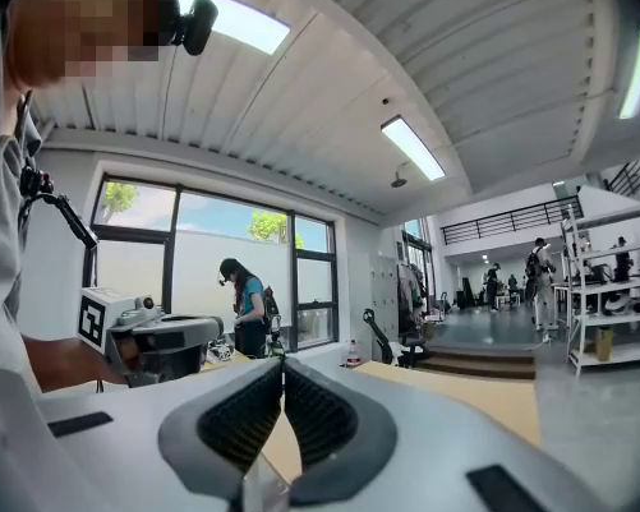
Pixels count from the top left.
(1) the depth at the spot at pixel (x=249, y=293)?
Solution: 159.5 cm
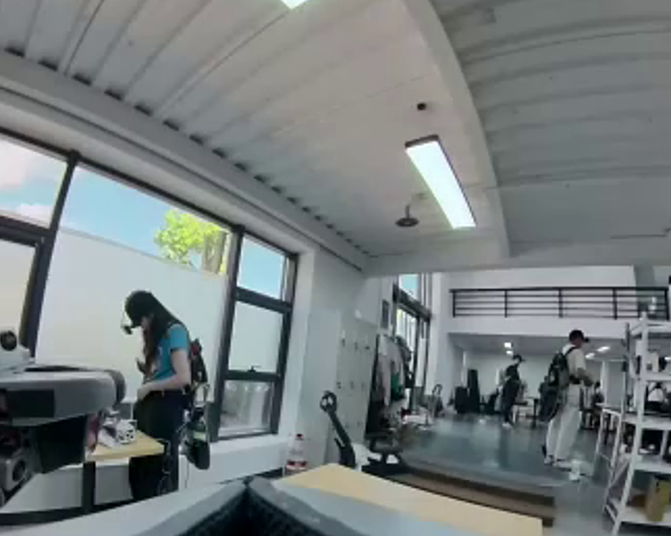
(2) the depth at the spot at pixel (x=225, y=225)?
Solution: 296.4 cm
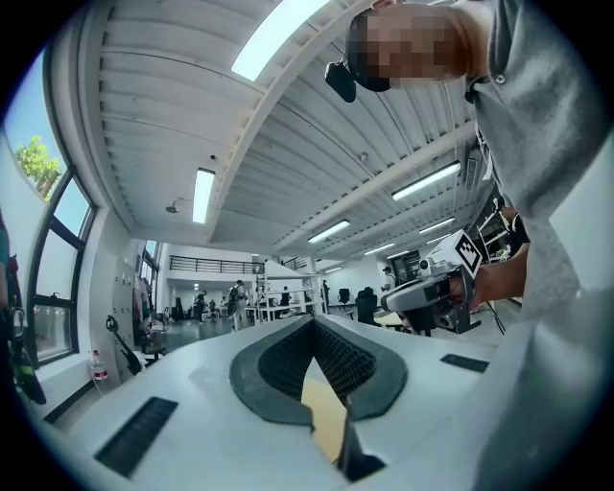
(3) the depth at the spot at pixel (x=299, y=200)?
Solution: 256.9 cm
